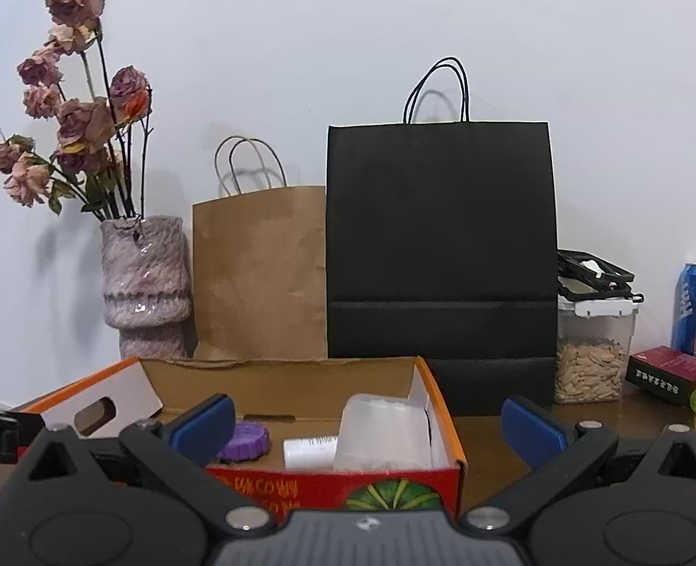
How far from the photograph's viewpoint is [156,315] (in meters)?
0.502

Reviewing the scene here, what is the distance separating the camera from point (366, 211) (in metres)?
0.444

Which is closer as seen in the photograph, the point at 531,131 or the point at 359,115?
the point at 531,131

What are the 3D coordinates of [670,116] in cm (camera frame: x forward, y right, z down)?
(45.2, 49.7, -27.0)

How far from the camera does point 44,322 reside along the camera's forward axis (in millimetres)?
696

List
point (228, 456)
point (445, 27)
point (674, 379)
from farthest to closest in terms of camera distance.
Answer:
1. point (445, 27)
2. point (674, 379)
3. point (228, 456)

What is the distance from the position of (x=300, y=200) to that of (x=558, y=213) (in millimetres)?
347

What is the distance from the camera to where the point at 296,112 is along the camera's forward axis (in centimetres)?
55.9

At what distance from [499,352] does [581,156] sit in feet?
1.031

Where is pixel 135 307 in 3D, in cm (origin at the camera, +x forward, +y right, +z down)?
(49.2, -28.3, 3.0)

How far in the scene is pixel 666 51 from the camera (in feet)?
1.438

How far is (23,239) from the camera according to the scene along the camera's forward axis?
696mm

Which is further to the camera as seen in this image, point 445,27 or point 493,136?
point 445,27

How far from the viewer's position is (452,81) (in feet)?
1.692

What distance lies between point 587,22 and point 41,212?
42.02 inches

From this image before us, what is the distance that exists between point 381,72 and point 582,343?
449 mm

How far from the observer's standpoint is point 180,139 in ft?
1.959

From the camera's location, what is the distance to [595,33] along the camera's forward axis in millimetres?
463

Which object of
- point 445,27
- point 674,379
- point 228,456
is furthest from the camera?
point 445,27

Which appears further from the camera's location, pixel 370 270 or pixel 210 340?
pixel 210 340

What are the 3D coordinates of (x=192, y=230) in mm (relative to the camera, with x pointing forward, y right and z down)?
(567, -227, -77)

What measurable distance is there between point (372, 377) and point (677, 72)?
68.0cm

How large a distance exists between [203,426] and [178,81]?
66.6 cm
